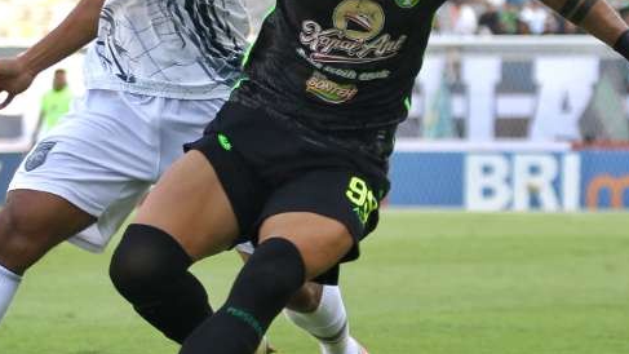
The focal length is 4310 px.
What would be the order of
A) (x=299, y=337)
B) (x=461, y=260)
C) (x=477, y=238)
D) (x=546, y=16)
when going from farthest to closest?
(x=546, y=16)
(x=477, y=238)
(x=461, y=260)
(x=299, y=337)

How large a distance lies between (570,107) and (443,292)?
2910 cm

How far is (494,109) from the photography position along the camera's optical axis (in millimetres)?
59084

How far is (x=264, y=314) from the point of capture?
1179cm

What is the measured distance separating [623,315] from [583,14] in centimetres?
1275

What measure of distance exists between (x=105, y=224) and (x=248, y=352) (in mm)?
2104

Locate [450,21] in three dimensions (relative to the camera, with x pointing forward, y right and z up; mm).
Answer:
(69933, 2202, 2527)

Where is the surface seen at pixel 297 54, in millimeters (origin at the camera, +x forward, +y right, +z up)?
(12965, -51, 367)

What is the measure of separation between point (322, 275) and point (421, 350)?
349 inches

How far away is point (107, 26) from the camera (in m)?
14.3

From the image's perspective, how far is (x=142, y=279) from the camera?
12486 mm

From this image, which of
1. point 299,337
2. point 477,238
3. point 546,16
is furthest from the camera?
point 546,16

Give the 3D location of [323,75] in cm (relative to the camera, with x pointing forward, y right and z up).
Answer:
(1288, 3, 30)

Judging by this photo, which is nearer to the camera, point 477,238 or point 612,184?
point 477,238

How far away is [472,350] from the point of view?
843 inches

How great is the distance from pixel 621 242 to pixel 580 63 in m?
17.7

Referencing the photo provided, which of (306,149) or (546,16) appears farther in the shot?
(546,16)

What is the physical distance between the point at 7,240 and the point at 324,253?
1.33 m

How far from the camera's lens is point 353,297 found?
28880 millimetres

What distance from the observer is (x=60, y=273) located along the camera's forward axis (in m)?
34.5

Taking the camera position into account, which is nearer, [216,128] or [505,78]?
[216,128]

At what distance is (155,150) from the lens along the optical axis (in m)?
13.8

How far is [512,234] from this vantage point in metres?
44.8
